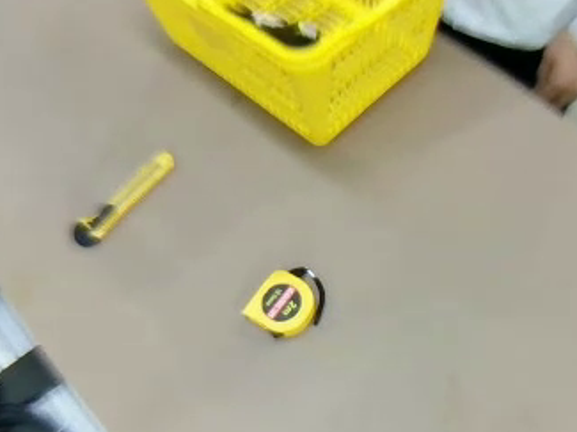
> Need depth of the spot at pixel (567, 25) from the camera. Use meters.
That's 0.797 m.
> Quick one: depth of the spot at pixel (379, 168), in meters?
That's 0.694 m.
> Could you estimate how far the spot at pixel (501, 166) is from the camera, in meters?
Around 0.676 m.
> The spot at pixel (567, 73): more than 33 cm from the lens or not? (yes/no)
yes
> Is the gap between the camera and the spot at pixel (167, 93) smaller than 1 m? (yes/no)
yes
